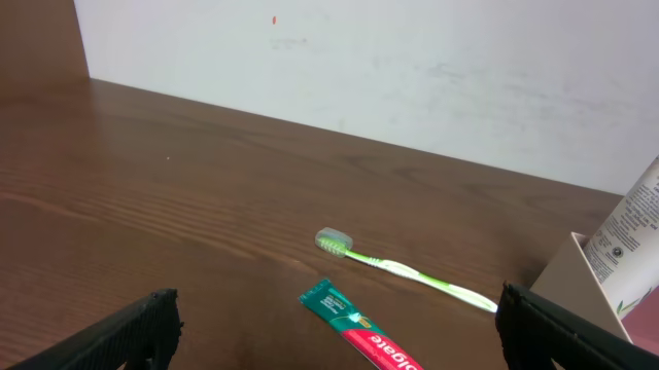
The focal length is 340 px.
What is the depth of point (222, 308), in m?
0.276
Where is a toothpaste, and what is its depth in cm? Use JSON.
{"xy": [323, 299], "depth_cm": 29.1}
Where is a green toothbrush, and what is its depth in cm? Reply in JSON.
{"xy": [333, 241], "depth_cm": 35.5}
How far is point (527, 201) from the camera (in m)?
0.525
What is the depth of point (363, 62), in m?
0.558
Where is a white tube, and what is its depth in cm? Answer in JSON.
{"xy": [621, 250], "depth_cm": 24.2}
